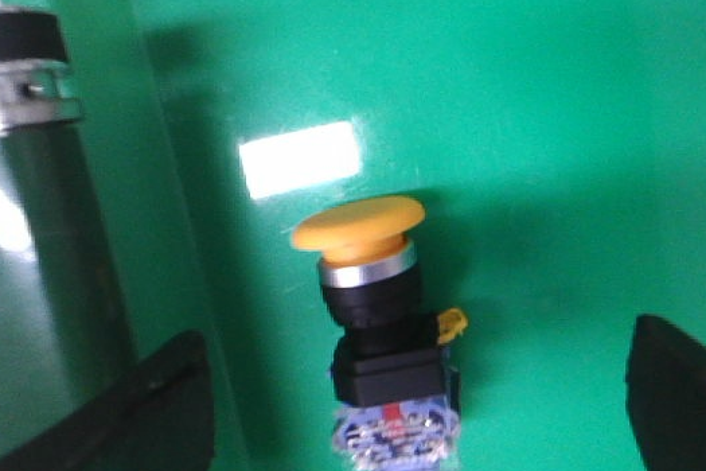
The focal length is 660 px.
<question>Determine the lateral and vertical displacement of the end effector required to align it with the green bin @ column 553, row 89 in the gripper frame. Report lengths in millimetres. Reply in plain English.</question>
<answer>The sideways and vertical offset from the gripper's axis to the green bin @ column 553, row 89 is 39 millimetres to the right and 30 millimetres up.</answer>
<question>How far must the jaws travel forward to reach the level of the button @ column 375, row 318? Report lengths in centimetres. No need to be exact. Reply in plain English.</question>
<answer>Projected onto the approach axis, the distance from the fingertips to the button @ column 375, row 318 comes to 6 centimetres.</answer>
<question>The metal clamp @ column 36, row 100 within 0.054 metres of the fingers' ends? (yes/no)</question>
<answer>no</answer>
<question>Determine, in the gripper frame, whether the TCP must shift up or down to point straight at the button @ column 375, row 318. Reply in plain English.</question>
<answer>For pointing at the button @ column 375, row 318, the required vertical shift in the gripper frame is down.</answer>
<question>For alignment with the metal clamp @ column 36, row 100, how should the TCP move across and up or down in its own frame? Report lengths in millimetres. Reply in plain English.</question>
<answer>To line the gripper up with the metal clamp @ column 36, row 100 in its own frame, it should move 85 millimetres to the left and 39 millimetres up.</answer>
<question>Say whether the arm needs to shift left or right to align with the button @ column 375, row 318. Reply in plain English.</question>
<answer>With the gripper as reference, the button @ column 375, row 318 sits to the left.</answer>
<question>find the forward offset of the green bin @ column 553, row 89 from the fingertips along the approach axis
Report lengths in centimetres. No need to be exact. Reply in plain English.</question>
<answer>Along where the gripper points, the separation between its tips and the green bin @ column 553, row 89 is 10 centimetres.</answer>
